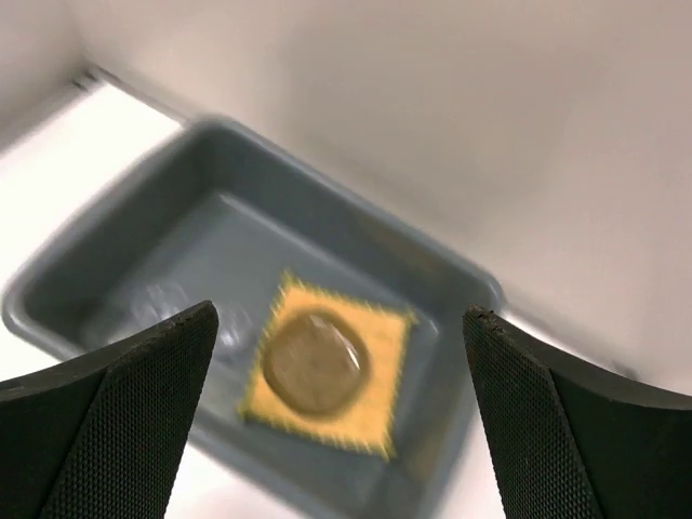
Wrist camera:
How far does point 334,97 lie from the point of view of this shot?
[A] 37 cm
[B] 92 cm
[C] 59 cm
[C] 59 cm
Say the depth of point 257,167.
[A] 31 cm
[B] 126 cm
[C] 63 cm
[C] 63 cm
Let me know the depth of point 562,493.
[A] 16 cm
[B] 4 cm
[C] 8 cm
[D] 31 cm
[C] 8 cm
Point 91,26 and point 638,257: which is further from the camera?
[A] point 638,257
[B] point 91,26
[B] point 91,26
I want to know how far point 257,167 is from point 643,278.
[A] 80 cm
[B] 57 cm
[C] 40 cm
[B] 57 cm
